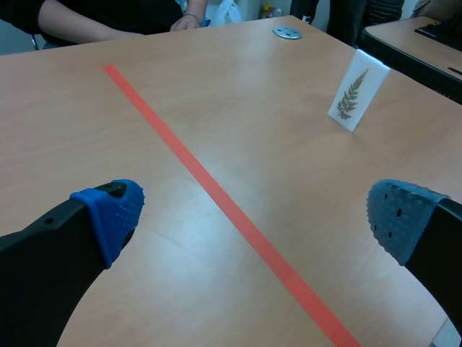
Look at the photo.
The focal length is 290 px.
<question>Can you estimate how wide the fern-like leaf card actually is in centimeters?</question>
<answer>5.9</answer>
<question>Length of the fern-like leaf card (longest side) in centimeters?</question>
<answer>11.0</answer>
